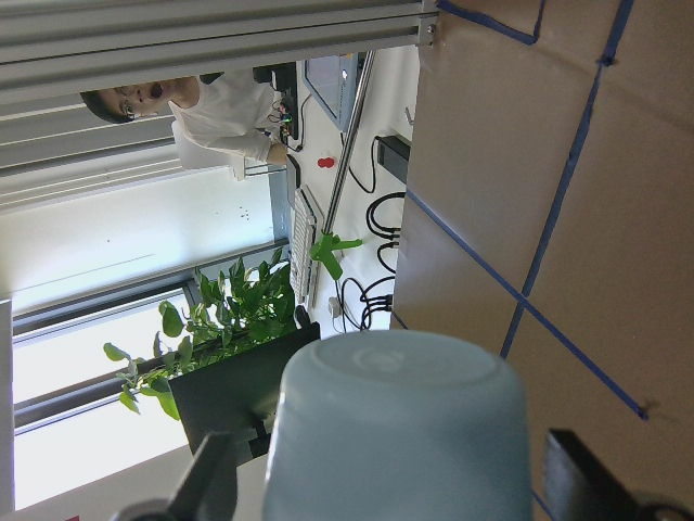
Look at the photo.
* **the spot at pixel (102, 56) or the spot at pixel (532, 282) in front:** The spot at pixel (102, 56)
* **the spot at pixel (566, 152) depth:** 43.5 centimetres
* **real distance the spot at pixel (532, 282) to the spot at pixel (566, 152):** 14.5 centimetres
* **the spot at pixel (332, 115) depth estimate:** 97.0 centimetres
